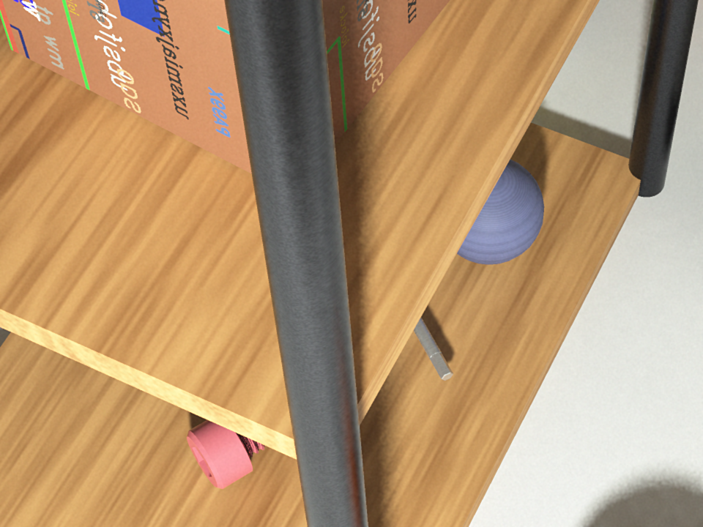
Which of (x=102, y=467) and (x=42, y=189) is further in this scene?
(x=102, y=467)

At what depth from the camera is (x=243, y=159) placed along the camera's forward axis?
18.58 inches

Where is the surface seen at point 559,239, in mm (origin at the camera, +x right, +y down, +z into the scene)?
(83, -10, 705)

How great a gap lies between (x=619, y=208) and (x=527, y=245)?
0.053m

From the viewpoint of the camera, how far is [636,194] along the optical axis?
0.724 meters

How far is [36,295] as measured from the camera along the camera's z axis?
45.8cm

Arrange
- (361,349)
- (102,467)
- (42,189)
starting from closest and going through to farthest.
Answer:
(361,349), (42,189), (102,467)

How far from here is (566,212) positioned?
0.712m

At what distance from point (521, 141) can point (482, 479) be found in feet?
0.513

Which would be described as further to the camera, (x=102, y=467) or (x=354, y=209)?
(x=102, y=467)

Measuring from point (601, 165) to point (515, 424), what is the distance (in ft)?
0.412

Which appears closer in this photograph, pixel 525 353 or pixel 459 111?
pixel 459 111

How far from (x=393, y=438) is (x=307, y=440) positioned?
0.256 meters

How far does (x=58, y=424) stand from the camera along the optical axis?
670mm

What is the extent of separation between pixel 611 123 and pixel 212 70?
33.8 centimetres

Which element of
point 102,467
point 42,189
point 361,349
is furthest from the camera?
point 102,467

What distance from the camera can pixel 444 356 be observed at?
679 mm

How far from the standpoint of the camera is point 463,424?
0.663 meters

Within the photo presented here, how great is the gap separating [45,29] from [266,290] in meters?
0.097

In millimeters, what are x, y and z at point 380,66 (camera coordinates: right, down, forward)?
(8, -54, 482)

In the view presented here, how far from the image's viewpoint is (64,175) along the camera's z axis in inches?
18.86

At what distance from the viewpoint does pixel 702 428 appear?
0.670 metres

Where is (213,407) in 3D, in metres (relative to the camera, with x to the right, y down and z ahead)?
(-0.035, 0.036, 0.441)
